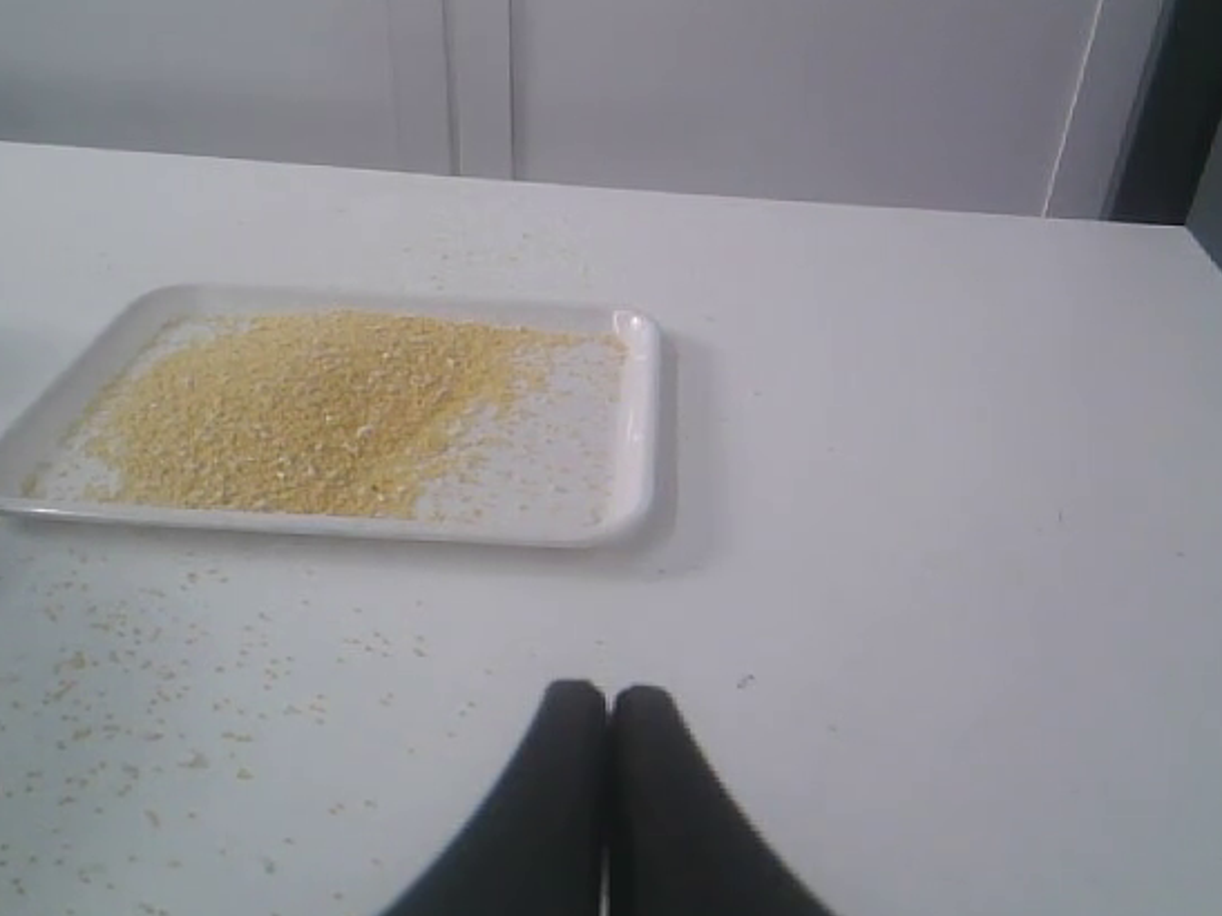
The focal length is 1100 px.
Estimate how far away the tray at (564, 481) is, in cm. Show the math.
Physical size ≈ 26.8 cm
Edge pixels: (39, 398), (655, 430)
Size in the image = sqrt((655 - 39)^2 + (430 - 398)^2) = 617 px
Depth = focal length * physical size / size in the image = 1100 * 26.8 / 617 = 47.8 cm
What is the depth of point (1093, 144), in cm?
88.0
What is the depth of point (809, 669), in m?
0.365
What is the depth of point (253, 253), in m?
0.619
